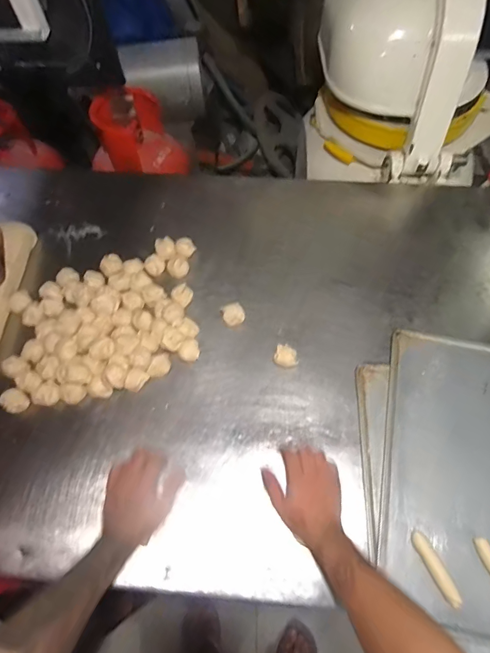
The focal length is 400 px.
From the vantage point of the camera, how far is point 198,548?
0.641 meters

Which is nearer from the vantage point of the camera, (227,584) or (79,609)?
(79,609)

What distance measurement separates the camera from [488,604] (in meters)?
0.564

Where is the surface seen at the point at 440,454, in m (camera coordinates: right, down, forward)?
(0.329, 0.215, 0.673)

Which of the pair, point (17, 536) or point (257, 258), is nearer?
point (17, 536)

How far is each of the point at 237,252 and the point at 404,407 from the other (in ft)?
1.521

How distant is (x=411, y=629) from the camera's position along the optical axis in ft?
1.401

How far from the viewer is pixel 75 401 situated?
0.734m

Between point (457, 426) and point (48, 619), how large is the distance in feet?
2.112

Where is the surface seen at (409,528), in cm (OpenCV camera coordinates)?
(25.5, 31.2, 62.1)

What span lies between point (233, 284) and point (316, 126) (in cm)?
57.4

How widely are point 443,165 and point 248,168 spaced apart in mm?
1195

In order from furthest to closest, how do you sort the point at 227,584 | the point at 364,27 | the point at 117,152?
the point at 117,152 > the point at 364,27 > the point at 227,584

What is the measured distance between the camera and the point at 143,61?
1273 mm

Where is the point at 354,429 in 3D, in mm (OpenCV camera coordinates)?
(192, 179, 703)

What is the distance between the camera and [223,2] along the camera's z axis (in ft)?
4.725

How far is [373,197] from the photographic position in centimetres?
104.0

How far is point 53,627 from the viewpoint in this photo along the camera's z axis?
441 millimetres

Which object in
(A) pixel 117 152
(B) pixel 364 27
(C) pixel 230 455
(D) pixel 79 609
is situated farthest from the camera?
(A) pixel 117 152

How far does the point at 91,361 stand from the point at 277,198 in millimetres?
614

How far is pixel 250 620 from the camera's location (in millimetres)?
1241

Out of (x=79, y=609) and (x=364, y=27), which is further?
(x=364, y=27)

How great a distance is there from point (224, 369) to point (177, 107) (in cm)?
100.1
